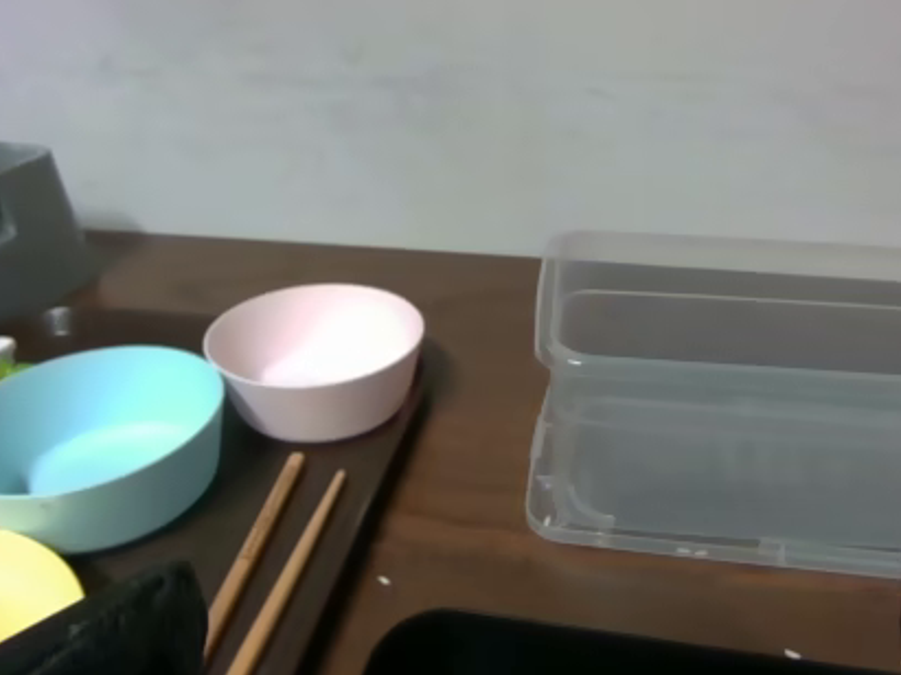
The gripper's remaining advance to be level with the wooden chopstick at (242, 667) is 12 centimeters.
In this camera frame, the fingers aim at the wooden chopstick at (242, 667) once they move down.
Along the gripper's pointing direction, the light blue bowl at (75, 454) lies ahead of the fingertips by 24 centimeters.
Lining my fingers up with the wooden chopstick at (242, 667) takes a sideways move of 11 centimeters to the left.
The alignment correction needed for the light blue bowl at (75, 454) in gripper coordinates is 24 centimeters to the left and 13 centimeters down.
